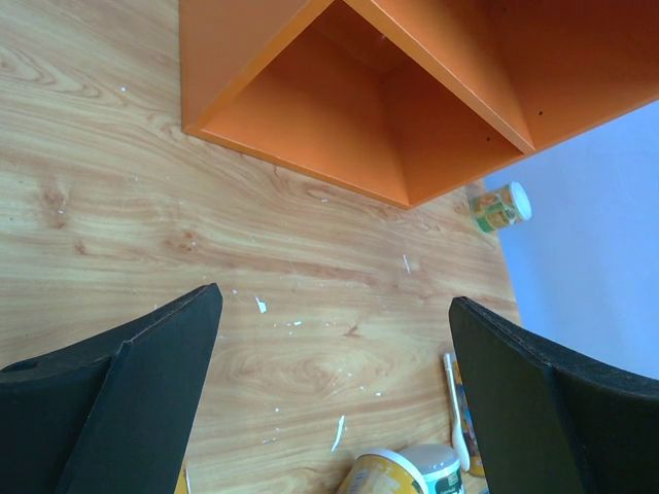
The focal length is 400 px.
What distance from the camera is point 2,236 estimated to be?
0.756ft

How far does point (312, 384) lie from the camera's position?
0.36m

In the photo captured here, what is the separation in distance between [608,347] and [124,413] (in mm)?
859

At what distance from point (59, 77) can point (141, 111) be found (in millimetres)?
57

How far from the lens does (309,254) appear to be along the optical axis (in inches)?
16.21

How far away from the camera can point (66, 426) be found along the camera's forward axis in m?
0.07

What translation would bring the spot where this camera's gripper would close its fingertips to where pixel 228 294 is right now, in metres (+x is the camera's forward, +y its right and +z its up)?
(0.179, -0.087, -0.018)

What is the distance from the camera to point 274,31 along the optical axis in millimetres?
263

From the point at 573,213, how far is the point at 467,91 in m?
0.59

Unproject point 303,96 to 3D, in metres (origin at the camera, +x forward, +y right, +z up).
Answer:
(0.471, -0.038, 0.181)

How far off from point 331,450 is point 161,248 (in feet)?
0.74

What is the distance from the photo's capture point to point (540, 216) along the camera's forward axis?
846 mm

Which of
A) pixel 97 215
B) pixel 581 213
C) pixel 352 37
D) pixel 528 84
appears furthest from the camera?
pixel 581 213

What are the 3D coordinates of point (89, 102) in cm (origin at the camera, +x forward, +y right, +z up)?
(29.2, -18.1, 10.9)

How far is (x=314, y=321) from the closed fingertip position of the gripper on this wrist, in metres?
0.24

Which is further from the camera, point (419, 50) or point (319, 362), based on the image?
point (319, 362)

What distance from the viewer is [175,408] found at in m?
0.11

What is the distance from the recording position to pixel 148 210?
0.30m

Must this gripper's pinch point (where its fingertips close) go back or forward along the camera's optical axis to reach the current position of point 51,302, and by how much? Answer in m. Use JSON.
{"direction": "forward", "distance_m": 0.089}

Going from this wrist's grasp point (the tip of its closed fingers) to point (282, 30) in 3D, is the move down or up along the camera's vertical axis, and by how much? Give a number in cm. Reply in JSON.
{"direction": "up", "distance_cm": 16.1}

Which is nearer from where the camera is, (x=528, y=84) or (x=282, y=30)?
(x=282, y=30)

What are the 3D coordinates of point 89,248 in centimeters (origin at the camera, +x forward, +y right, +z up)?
(26.2, -16.2, 0.1)

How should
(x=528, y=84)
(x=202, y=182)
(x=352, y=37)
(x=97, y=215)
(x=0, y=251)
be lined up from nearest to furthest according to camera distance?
1. (x=0, y=251)
2. (x=97, y=215)
3. (x=202, y=182)
4. (x=528, y=84)
5. (x=352, y=37)

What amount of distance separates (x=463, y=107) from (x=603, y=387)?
1.742ft

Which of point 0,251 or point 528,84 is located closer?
point 0,251

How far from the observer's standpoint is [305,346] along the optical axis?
37.0 cm

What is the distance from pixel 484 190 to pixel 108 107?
29.47 inches
